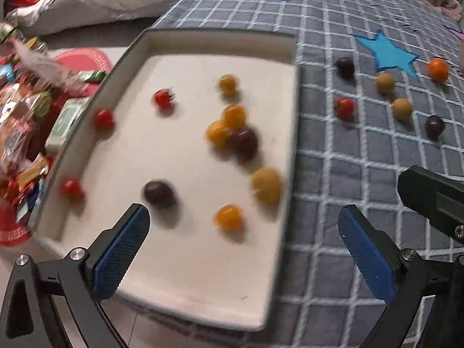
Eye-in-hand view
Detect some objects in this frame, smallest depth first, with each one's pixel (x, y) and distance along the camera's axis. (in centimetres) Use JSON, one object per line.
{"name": "white tray", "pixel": [214, 262], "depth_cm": 15.6}
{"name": "orange cherry tomato", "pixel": [229, 218], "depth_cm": 15.9}
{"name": "red cherry tomato", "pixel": [71, 189], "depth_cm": 16.7}
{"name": "tan round fruit", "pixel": [266, 182], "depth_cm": 16.7}
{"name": "tan round fruit", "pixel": [402, 109], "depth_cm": 21.0}
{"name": "red cherry tomato", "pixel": [104, 119], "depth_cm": 21.3}
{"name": "red cherry tomato", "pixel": [344, 107], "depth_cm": 21.4}
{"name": "red cherry tomato", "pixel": [163, 98], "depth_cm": 22.7}
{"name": "tan round fruit", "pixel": [385, 82], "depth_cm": 22.9}

